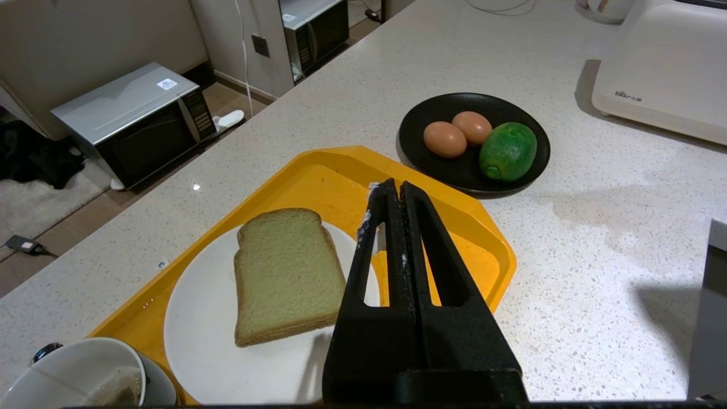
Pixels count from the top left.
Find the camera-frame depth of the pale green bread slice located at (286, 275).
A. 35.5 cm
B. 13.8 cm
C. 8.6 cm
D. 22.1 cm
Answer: A
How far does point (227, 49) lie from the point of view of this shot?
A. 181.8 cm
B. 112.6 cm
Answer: A
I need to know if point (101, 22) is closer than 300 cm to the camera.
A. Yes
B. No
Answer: A
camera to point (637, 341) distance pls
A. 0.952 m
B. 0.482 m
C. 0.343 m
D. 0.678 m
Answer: C
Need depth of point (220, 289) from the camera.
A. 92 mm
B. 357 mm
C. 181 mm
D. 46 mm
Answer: B
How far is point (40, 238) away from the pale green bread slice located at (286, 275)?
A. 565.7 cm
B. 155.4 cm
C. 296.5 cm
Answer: B
